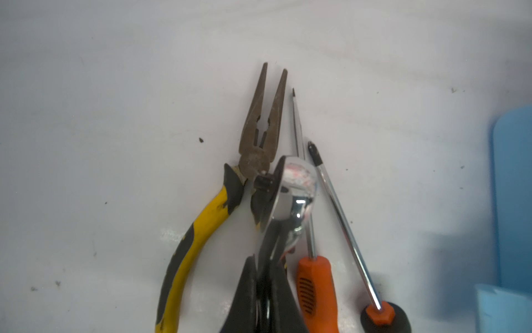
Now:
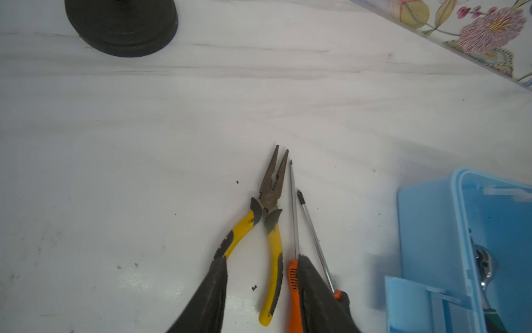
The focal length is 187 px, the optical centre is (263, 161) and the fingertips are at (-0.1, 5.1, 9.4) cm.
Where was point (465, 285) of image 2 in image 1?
out of view
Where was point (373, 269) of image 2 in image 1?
[445, 259]
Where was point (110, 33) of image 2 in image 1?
out of view
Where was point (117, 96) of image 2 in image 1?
out of view
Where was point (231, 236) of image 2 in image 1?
[190, 235]
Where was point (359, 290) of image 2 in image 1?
[420, 298]
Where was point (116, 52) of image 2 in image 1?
out of view
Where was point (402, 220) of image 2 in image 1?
[499, 173]
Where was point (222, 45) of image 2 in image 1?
out of view
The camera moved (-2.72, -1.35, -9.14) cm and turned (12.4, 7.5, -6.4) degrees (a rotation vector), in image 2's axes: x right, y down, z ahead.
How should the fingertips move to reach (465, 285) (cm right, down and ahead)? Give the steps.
Same point in image 1: out of view, so can't triangulate
Depth ≈ 15.6 cm
Right of the camera ≈ 16.9 cm
Down from the camera ≈ 9.6 cm
From the fingertips = (right, down, depth) − fingertips = (16.9, 9.6, 15.6) − (-0.1, 5.1, 9.4) = (17.0, 4.5, 6.2) cm
Would the fingertips close on that exact spot? no
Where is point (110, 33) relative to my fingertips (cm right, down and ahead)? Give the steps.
Same point in image 1: out of view, so can't triangulate
Depth ≈ 20.3 cm
Right of the camera ≈ -16.7 cm
Down from the camera ≈ -13.1 cm
From the fingertips = (right, down, depth) − fingertips = (-16.7, -13.1, 20.3) − (-0.1, 5.1, 9.4) = (-16.6, -18.2, 10.9) cm
Would the fingertips close on that exact spot? no
